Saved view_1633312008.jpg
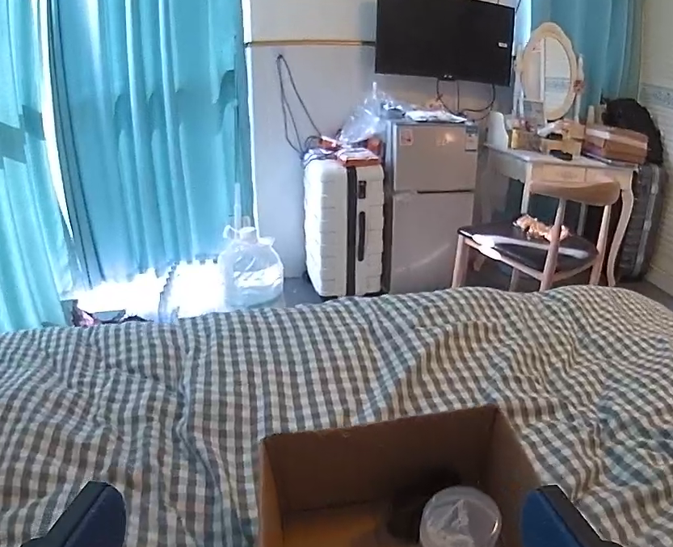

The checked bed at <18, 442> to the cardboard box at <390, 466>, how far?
38.5 centimetres
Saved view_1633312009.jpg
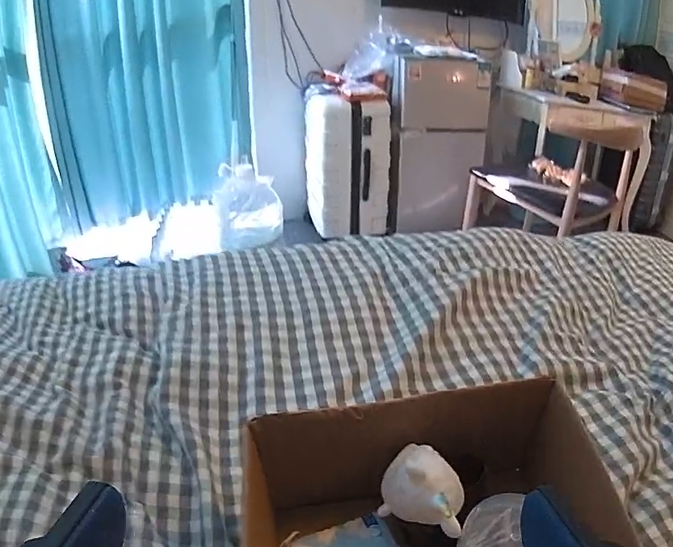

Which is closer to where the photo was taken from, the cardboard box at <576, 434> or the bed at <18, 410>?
the cardboard box
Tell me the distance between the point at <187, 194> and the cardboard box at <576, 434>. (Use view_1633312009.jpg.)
224.1 centimetres
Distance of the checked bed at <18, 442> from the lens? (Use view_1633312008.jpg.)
42.2 centimetres
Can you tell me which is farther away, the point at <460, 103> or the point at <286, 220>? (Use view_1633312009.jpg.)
the point at <286, 220>
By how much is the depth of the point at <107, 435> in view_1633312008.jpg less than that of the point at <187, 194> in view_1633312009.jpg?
180.9 centimetres
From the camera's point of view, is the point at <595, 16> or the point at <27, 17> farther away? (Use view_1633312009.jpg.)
the point at <595, 16>
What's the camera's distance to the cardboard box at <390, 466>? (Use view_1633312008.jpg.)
43.2 centimetres
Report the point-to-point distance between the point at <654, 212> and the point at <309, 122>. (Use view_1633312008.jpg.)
195.1 centimetres
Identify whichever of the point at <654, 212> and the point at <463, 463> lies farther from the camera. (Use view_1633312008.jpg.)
the point at <654, 212>
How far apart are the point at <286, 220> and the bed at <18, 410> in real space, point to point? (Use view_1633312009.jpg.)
204.2 centimetres
